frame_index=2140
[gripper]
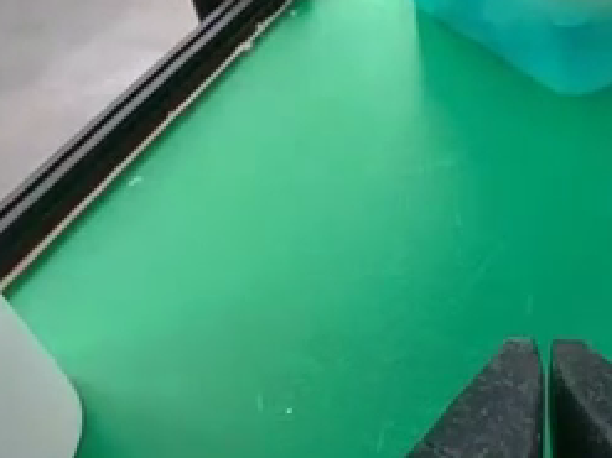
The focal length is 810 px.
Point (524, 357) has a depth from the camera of 95 mm.
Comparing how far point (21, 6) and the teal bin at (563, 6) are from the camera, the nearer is the teal bin at (563, 6).
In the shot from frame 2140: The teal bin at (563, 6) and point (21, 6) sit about 2920 mm from each other.
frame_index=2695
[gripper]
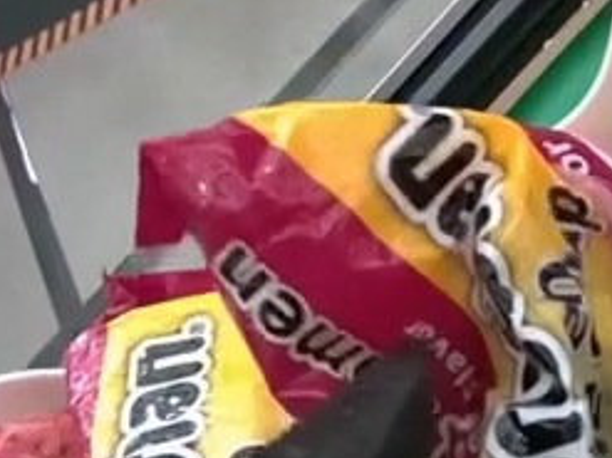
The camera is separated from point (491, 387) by 97 mm.
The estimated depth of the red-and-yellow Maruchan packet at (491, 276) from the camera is 93 mm.
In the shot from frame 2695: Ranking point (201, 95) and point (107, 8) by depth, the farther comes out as point (107, 8).
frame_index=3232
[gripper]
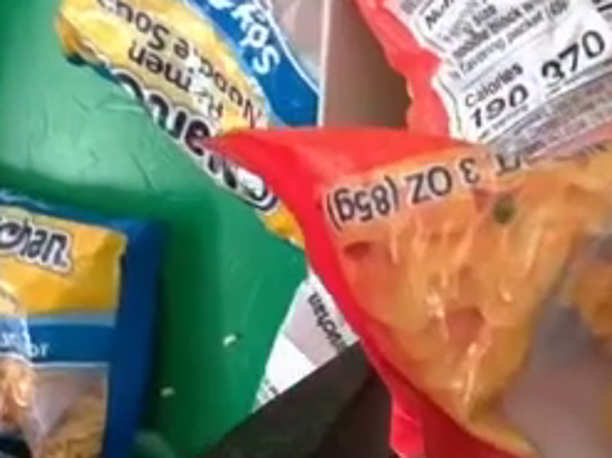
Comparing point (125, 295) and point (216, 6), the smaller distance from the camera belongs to point (216, 6).
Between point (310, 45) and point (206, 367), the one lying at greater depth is point (206, 367).
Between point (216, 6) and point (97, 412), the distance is 173 mm.
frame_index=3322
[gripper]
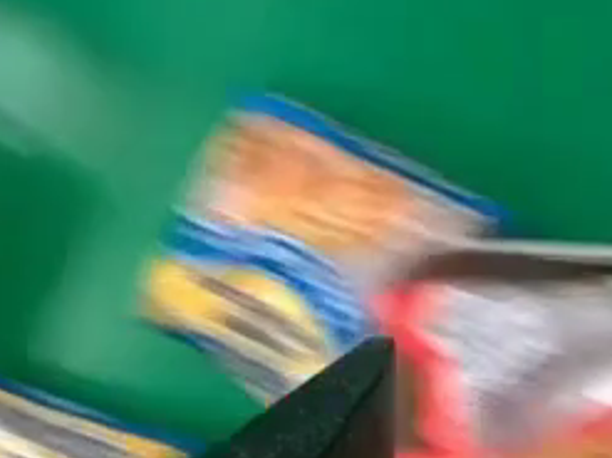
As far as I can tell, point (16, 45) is 432 mm from the camera.
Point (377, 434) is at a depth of 90 mm.
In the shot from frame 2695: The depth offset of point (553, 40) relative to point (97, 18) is -1984 mm.
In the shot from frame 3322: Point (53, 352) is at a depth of 415 mm.
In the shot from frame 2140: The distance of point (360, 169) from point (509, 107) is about 84 mm.
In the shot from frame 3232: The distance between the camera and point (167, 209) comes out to 323 mm.
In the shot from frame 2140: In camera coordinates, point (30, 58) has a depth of 2665 mm.
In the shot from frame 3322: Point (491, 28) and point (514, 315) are 136 mm apart.
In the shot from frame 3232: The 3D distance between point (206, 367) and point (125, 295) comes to 42 mm.
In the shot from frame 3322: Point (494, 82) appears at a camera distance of 305 mm.
